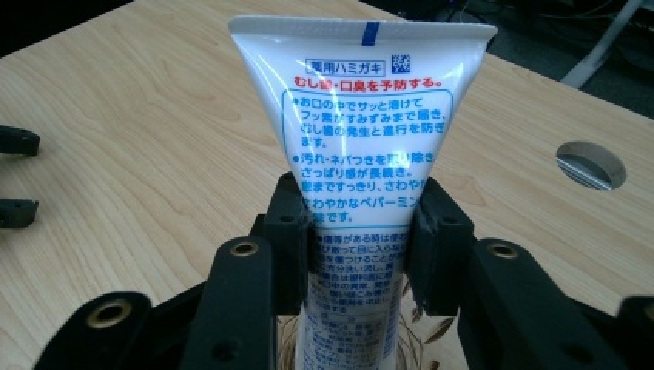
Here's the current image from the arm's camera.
1. So how far away from us is the surface at [480, 84] in this picture? No need to be exact.
33cm
2. The white tube at [363, 147] is it farther from camera than the surface at [233, 63]? (yes/no)
no
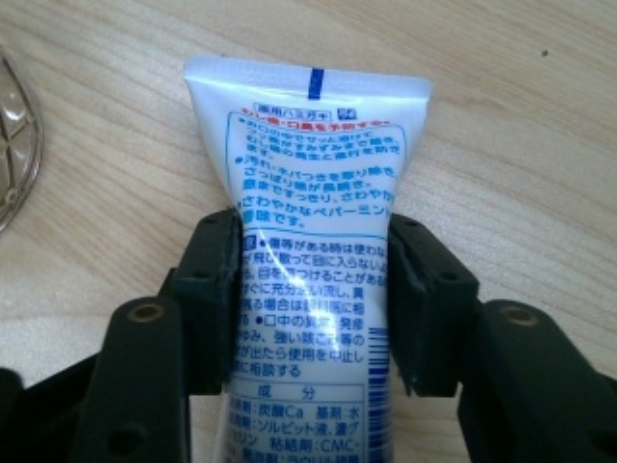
3. So how far away from us is the surface at [31, 298] in this picture? No need to be exact.
10cm
4. The surface at [232, 114] is it farther from camera than the surface at [187, 209]? (yes/no)
no
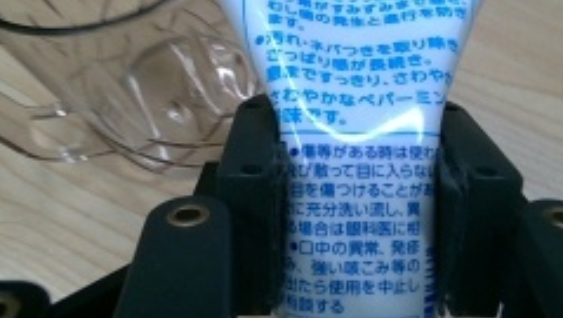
5. So how far away from us is the white toothpaste tube at [354, 97] in this picture? No need to be exact.
8cm
6. The surface at [85, 265] is it farther from camera than the surface at [359, 194]? (yes/no)
yes
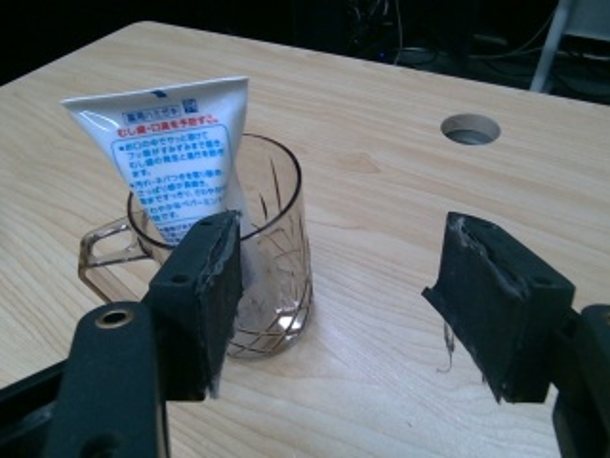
7. So how far away from us is the white tube at [174, 159] in this picture? No need to be exact.
15cm
8. The surface at [477, 29] is it farther from camera than the surface at [56, 270]? (yes/no)
yes
